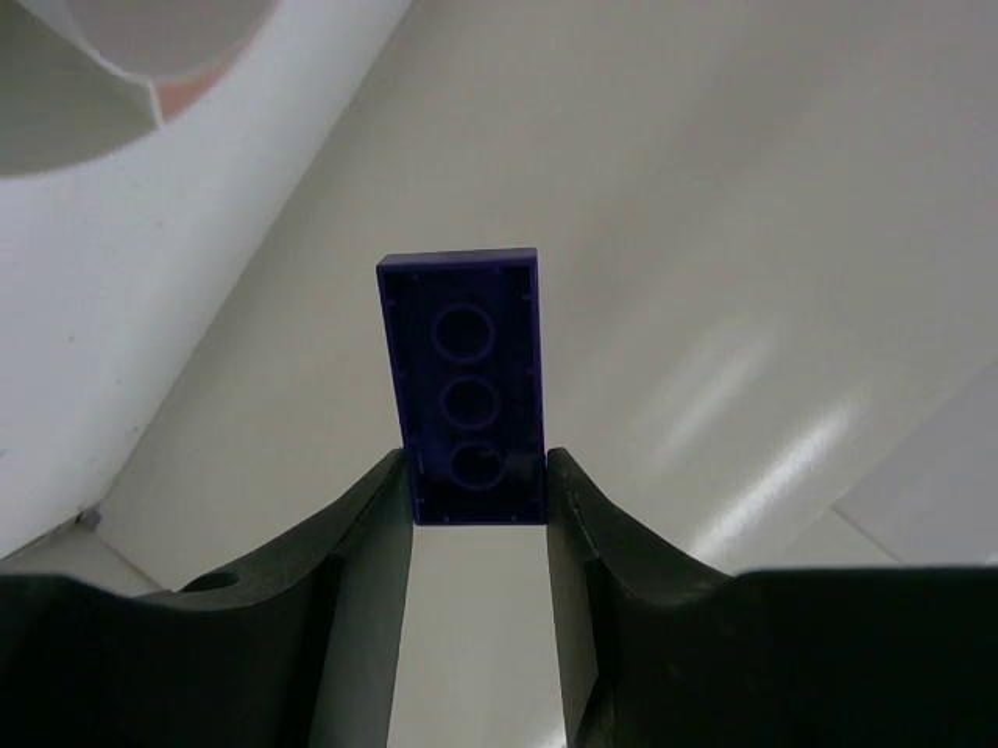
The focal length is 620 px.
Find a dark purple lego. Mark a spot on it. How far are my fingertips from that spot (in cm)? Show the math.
Where the fingertips would meet: pixel (480, 458), depth ≈ 14.9 cm
Dark purple lego: pixel (462, 312), depth ≈ 12.3 cm
Forward = object depth - fingertip depth = 12.3 - 14.9 = -2.6 cm
Right of the fingertips ≈ -0.3 cm
Down from the fingertips ≈ -3.2 cm
Straight-line distance = √(forward² + right² + down²) = √((-2.6)² + (-0.3)² + (-3.2)²) = 4.1 cm
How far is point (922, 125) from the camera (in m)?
0.457
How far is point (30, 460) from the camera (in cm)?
44.1
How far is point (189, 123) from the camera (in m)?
0.346
